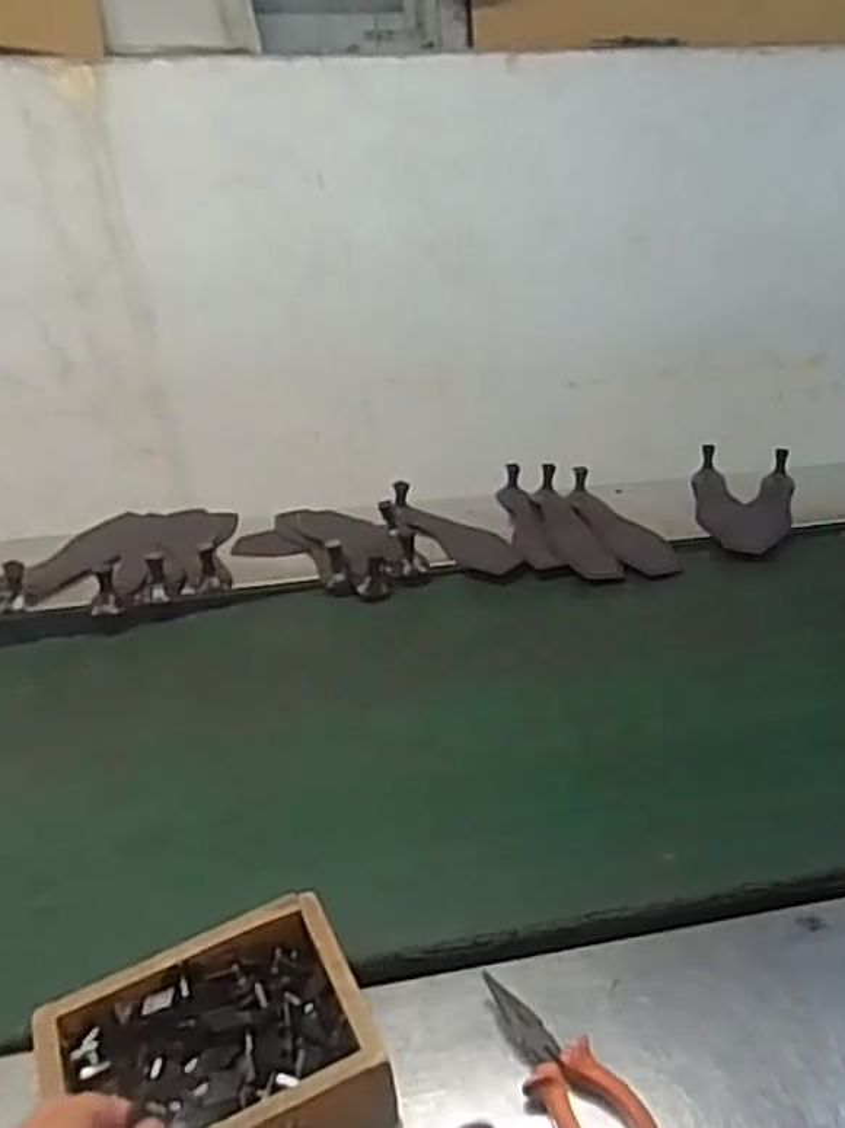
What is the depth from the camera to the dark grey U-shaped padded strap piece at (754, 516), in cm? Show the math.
Edges: (776, 450), (775, 547)
Actual size across the view ≈ 13.8 cm
Size in pixels = √((776 - 775)² + (547 - 450)²) = 97 px
Focal length ≈ 910 px
Depth = focal length · actual size / size in pixels = 910 · 13.8 / 97 = 129.5 cm
